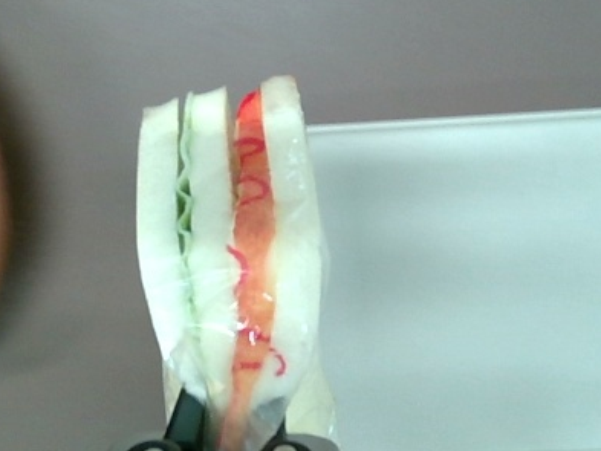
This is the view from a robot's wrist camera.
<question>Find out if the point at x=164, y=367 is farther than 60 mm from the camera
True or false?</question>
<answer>True.</answer>
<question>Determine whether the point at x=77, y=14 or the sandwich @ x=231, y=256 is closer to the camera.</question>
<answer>The sandwich @ x=231, y=256 is closer to the camera.</answer>
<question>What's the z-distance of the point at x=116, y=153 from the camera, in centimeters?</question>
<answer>Looks like 38.0 cm.</answer>
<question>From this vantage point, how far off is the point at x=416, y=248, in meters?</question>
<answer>The camera is 0.396 m from the point at x=416, y=248.</answer>
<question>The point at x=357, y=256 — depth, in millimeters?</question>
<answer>Its depth is about 397 mm.</answer>
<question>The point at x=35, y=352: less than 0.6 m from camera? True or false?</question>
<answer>True.</answer>
